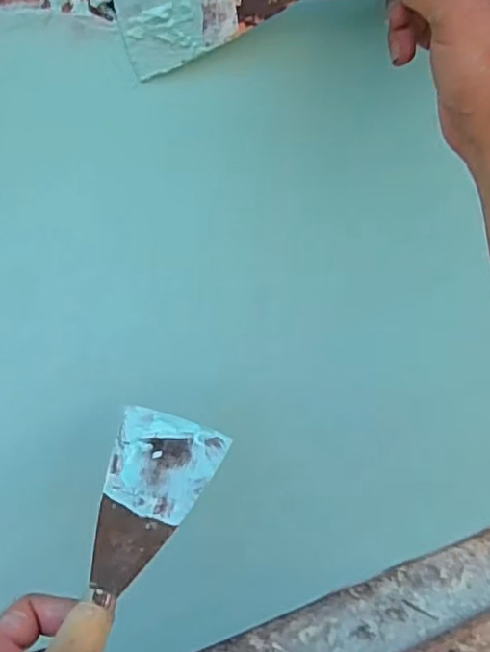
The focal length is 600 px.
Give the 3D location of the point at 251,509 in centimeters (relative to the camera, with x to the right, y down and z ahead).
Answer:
(0.9, 25.7, 84.9)

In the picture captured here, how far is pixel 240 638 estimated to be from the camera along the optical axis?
803 mm

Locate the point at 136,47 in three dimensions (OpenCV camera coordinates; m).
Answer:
(-0.055, -0.139, 0.293)

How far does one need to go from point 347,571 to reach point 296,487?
13.3 centimetres

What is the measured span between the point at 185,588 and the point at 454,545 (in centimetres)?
40.0

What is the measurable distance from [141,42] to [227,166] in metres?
0.538

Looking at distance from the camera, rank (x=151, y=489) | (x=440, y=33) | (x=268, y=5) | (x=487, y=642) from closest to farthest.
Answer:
(x=440, y=33)
(x=268, y=5)
(x=151, y=489)
(x=487, y=642)

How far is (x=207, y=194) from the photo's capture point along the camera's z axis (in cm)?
85.9

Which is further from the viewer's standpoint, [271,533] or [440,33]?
[271,533]

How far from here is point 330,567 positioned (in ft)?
2.784

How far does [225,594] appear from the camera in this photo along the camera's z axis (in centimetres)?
81.2

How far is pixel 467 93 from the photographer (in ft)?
0.881

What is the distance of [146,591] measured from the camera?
2.559 feet

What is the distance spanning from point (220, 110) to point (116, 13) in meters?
0.518

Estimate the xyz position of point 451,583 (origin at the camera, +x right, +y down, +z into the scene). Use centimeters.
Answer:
(28.9, 36.2, 86.5)

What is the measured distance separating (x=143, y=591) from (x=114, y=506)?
1.675 ft

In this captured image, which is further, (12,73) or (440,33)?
(12,73)

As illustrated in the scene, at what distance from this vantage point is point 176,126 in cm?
80.4

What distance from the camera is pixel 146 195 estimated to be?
2.855 feet

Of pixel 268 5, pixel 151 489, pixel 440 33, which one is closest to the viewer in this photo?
pixel 440 33

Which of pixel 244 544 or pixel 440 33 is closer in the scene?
pixel 440 33

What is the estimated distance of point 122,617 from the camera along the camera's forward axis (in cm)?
75.9

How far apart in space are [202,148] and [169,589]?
59.1 cm
